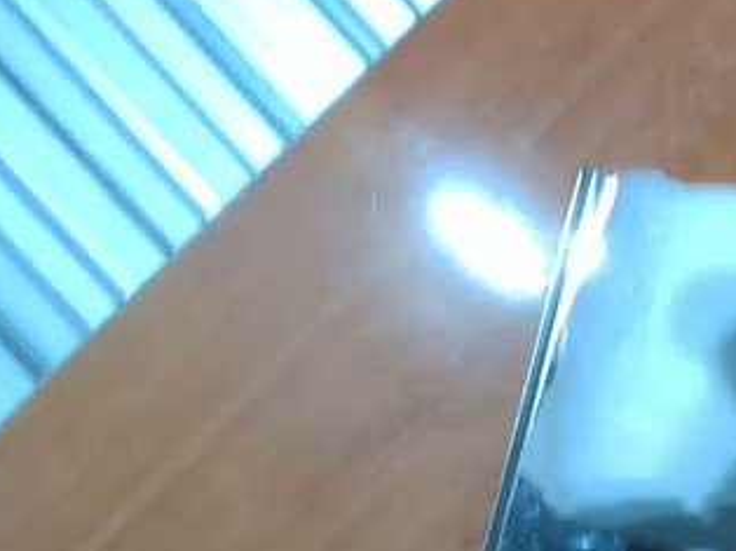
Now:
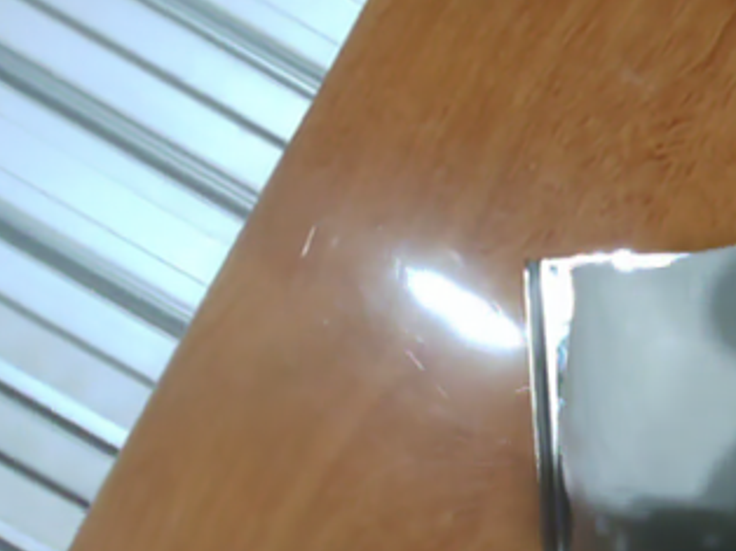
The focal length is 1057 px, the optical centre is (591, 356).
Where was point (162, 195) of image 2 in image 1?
[308, 22]
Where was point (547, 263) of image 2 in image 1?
[597, 177]
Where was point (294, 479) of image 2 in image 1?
[341, 284]
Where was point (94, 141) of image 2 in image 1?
out of view
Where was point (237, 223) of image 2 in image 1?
[360, 64]
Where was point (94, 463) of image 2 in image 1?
[185, 219]
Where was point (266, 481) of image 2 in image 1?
[318, 278]
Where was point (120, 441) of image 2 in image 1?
[211, 209]
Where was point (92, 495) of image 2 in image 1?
[175, 245]
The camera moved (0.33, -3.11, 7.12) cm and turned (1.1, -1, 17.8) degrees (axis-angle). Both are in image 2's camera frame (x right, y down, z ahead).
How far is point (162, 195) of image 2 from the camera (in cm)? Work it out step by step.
Match in image 1: (308, 22)
Lens distortion: small
With the camera's turn undone = (308, 22) rotated by (-1.1, 1, -17.8) degrees = (244, 144)
Disparity in x = 244 − 162 = 82 px
Pixels from centre = 244 − 591 = -347 px
Depth = (focal length × move right − pixels from centre × move ahead) ÷ disparity = (1057 × 0.33 − (-347) × 7.12) ÷ 82 = (348.81 − (-2470.64)) ÷ 82 = 2819.45 ÷ 82 = 34.4 cm
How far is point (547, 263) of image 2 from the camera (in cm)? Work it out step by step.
Match in image 1: (597, 177)
Lens distortion: small
With the camera's turn undone = (597, 177) rotated by (-1.1, 1, -17.8) degrees = (563, 201)
Disparity in y = 201 − 263 = -62 px
Pixels from centre = 201 − 356 = -155 px
Depth = (focal length × move down − pixels from centre × move ahead) ÷ disparity = (1057 × (-3.11) − (-155) × 7.12) ÷ (-62) = (-3287.27 − (-1103.6)) ÷ (-62) = -2183.67 ÷ (-62) = 35.2 cm
